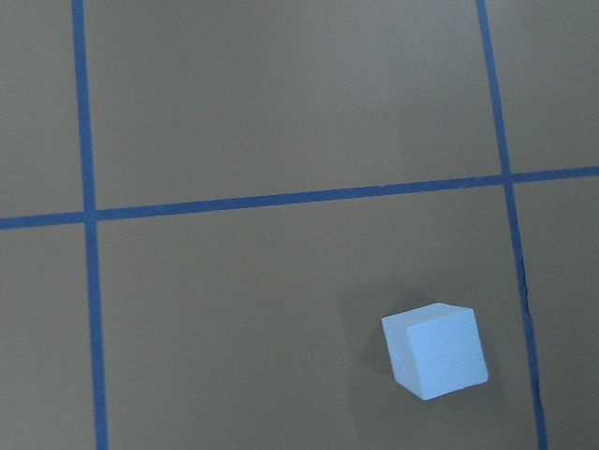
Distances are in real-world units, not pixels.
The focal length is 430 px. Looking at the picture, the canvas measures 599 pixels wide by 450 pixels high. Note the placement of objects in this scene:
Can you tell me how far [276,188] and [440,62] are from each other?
21.4 centimetres

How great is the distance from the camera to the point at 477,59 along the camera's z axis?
1.469 ft

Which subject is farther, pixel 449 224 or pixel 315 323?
pixel 449 224

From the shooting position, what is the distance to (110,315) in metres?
0.376

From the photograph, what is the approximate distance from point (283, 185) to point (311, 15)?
0.171 m

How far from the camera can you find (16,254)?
1.210 feet

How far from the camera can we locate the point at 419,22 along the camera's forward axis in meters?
0.442

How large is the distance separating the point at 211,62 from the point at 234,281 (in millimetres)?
205

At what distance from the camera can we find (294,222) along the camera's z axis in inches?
15.97

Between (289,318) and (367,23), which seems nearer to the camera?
(289,318)

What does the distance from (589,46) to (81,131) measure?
0.526 meters

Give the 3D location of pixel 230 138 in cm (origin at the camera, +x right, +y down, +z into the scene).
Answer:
(-6.4, -8.2, 40.4)

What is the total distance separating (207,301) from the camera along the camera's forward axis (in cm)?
38.9

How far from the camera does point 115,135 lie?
15.31 inches

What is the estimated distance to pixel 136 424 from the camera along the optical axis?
37.2 centimetres

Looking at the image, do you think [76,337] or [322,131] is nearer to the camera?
[76,337]

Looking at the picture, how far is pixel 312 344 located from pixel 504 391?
0.197m

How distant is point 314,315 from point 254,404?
9.5cm

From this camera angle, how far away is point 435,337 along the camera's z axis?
350 mm

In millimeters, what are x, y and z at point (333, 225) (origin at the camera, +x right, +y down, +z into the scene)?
(32, -1, 411)

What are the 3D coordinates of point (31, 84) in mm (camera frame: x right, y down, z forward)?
(-237, -125, 382)
